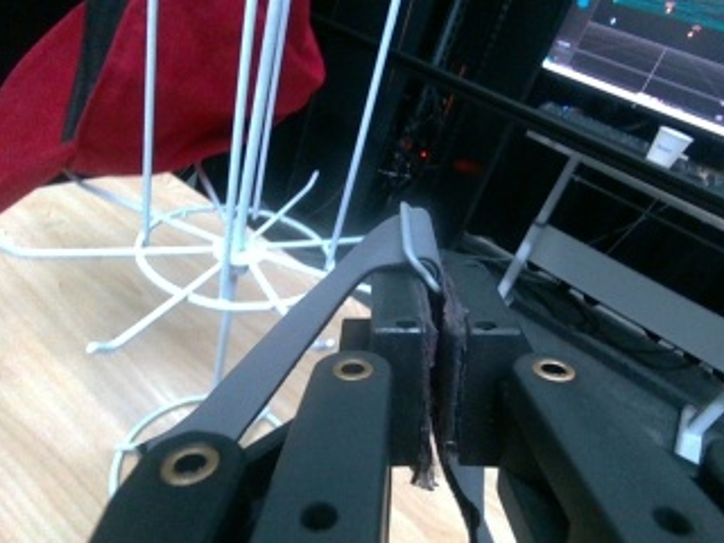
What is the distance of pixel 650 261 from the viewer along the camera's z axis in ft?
5.87

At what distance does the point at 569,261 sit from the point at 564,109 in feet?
1.66

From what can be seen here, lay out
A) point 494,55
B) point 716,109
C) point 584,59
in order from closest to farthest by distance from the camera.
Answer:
point 716,109 < point 584,59 < point 494,55

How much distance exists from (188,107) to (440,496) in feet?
1.16

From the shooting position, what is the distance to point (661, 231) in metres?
1.73

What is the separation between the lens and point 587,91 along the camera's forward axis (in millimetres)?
1433

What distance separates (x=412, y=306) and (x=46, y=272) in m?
0.52

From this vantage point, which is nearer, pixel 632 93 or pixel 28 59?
pixel 28 59

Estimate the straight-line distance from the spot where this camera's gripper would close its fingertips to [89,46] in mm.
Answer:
342

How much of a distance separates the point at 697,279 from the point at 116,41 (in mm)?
2020

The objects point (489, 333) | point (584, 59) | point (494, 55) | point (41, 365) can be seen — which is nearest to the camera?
point (489, 333)

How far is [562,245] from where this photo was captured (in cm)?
162.6

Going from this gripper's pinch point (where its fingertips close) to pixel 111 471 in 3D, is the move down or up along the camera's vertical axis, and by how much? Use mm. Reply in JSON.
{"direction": "down", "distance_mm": 134}

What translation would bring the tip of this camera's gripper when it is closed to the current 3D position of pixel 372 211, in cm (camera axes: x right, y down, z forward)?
(2.9, -23.5, 176.8)

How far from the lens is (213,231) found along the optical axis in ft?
2.10

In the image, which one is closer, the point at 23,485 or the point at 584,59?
the point at 23,485

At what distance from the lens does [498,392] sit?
0.256ft

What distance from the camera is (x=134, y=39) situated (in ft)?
0.72

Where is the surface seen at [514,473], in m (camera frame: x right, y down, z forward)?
(0.024, 0.031, 0.075)

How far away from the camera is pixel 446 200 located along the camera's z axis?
2.02 meters

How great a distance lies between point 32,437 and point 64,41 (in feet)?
0.92

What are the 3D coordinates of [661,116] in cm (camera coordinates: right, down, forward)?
(83.6, -43.2, 133.9)

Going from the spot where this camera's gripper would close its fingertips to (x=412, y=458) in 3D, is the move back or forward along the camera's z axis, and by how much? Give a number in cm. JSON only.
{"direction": "back", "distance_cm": 3.0}

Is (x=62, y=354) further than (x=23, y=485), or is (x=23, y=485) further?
(x=62, y=354)

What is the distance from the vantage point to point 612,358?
181.1cm

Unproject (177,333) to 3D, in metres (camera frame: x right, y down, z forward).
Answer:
(-0.177, 0.060, 0.478)

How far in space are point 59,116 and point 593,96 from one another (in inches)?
57.54
